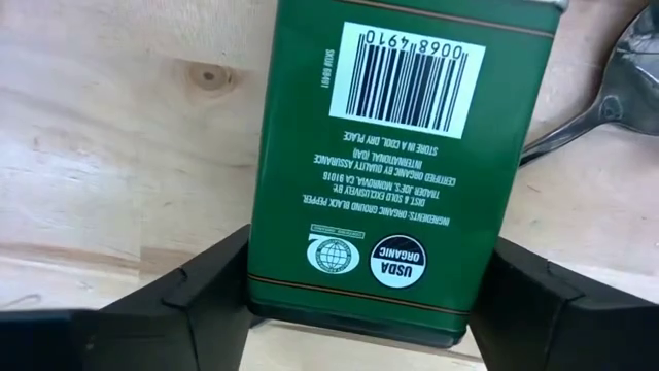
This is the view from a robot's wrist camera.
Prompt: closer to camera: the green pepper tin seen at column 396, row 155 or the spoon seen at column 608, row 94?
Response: Pretty sure it's the green pepper tin.

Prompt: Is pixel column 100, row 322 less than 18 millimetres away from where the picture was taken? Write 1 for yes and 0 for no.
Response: 0

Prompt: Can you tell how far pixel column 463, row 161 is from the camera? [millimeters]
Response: 74 millimetres from the camera.

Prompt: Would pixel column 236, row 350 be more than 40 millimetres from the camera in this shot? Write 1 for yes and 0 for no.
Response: 1

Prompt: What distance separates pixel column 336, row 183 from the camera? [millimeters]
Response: Roughly 76 millimetres from the viewpoint.

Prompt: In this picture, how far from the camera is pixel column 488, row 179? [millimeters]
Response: It's roughly 75 millimetres from the lens.

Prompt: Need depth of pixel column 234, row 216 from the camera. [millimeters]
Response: I'd estimate 114 millimetres.

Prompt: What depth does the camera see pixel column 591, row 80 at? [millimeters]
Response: It's roughly 98 millimetres from the lens.

